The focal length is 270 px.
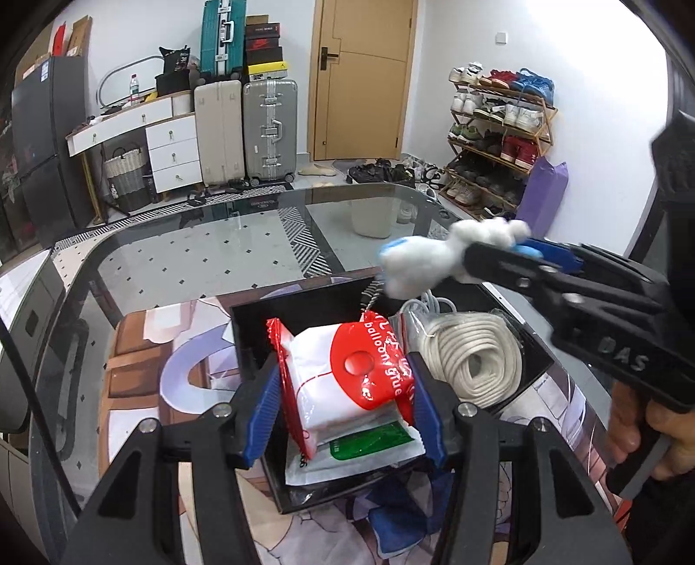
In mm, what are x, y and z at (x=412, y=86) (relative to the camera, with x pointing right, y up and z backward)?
(635, 1950, -1960)

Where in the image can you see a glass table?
(209, 244)

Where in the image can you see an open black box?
(243,330)

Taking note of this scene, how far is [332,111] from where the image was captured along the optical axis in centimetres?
195.3

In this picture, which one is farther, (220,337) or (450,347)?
(220,337)

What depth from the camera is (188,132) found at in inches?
49.08

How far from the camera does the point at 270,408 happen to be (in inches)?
3.46

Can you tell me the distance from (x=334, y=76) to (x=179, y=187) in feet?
5.034

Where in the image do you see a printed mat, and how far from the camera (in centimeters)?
(139, 361), 18.5 centimeters

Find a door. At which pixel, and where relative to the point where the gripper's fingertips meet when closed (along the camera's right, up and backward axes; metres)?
(361, 83), offset (0.131, 1.849, -1.704)

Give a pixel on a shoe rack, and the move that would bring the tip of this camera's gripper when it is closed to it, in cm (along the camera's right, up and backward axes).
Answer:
(500, 131), offset (95.4, 101.6, -110.5)

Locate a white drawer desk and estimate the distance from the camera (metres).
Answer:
(174,148), 1.270 metres

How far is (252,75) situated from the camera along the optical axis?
1233 mm

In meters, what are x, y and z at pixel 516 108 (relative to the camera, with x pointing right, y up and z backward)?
(0.907, 0.965, -0.953)

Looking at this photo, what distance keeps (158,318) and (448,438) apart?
276 millimetres

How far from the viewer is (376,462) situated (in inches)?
3.73

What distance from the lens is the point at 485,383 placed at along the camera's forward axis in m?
0.140

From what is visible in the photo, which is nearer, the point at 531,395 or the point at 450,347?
the point at 450,347

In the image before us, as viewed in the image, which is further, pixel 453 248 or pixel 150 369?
pixel 150 369

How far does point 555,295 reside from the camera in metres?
0.073

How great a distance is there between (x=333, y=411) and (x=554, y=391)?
0.240 meters

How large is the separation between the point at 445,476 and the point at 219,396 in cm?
17.6

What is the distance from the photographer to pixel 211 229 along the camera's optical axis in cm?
42.0
